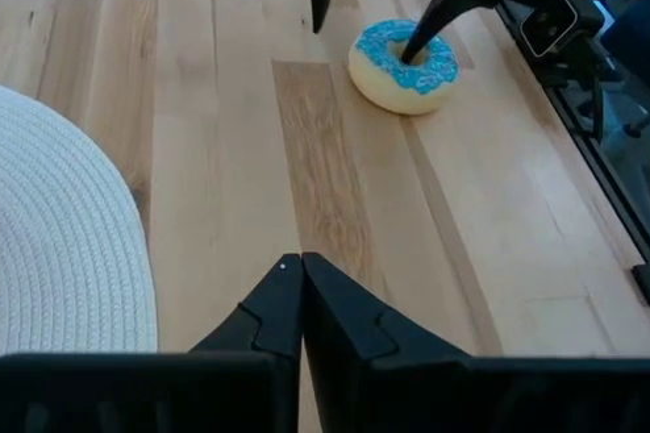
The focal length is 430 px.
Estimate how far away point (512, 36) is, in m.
0.39
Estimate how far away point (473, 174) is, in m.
0.30
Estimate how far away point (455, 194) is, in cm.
28.7
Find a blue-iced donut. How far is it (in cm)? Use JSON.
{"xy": [407, 88], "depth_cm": 30.2}
